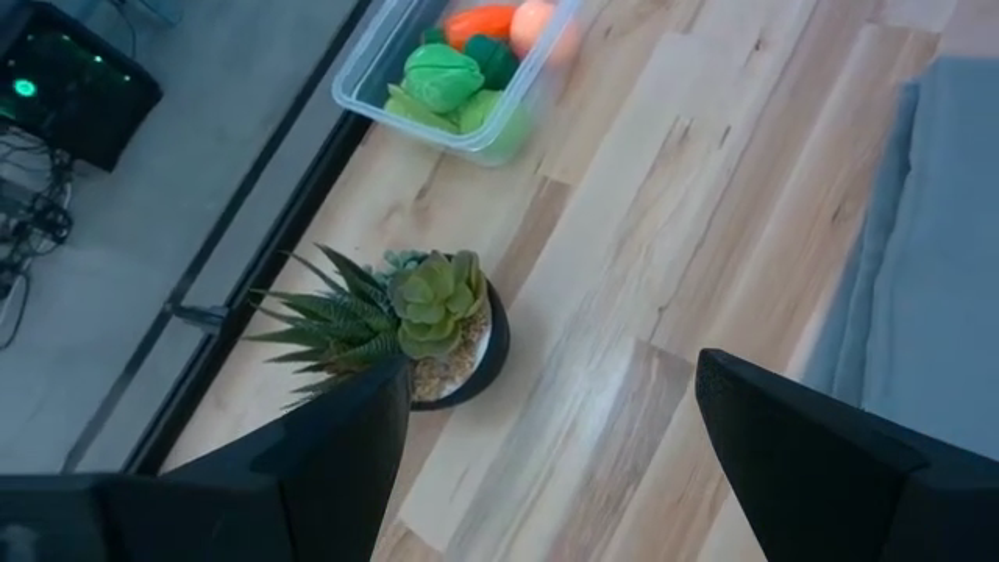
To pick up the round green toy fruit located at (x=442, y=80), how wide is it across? The true width of the round green toy fruit located at (x=442, y=80) is 5 cm.
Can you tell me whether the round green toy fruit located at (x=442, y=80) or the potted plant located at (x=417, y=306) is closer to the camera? Between the round green toy fruit located at (x=442, y=80) and the potted plant located at (x=417, y=306), the one that comes first in depth is the potted plant.
